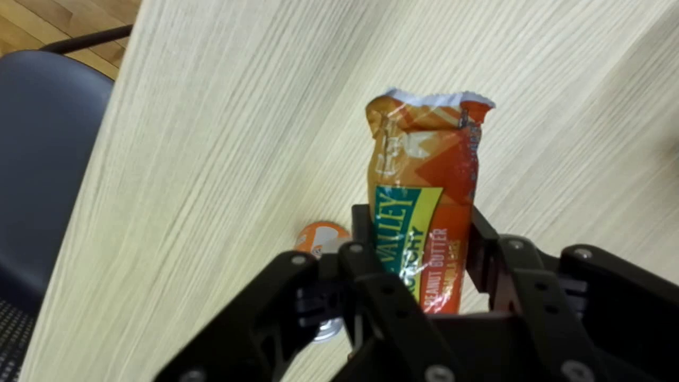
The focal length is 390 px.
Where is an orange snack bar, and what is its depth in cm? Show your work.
Position in the image: (425, 128)
Endpoints: (368, 188), (472, 206)
Size in the image = sqrt((472 - 368)^2 + (206 - 188)^2) = 106 px
Real size: about 3.9 cm
Distance = focal length * real size / size in the image = 390 * 3.9 / 106 = 14.3 cm
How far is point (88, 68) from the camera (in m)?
0.61
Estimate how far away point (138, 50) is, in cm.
32.7
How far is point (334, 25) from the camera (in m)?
0.31
